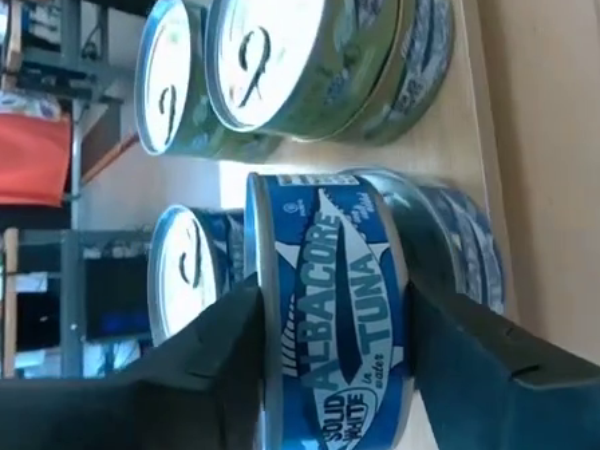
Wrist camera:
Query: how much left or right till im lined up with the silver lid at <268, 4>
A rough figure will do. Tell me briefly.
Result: Just about 21 mm left.
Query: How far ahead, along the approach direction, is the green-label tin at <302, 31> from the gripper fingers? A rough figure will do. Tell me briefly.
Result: I'd say 49 mm.
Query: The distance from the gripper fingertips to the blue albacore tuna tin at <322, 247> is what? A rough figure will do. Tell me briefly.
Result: Approximately 20 mm.
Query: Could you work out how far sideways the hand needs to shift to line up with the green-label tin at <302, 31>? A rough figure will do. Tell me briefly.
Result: Around 10 mm left.
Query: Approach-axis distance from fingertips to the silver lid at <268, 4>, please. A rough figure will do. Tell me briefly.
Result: Still 70 mm.
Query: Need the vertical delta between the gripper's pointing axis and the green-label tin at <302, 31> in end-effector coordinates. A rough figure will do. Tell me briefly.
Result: About 64 mm up.
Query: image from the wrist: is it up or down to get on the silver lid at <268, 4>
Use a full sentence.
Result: It has to go up to point at the silver lid at <268, 4>.
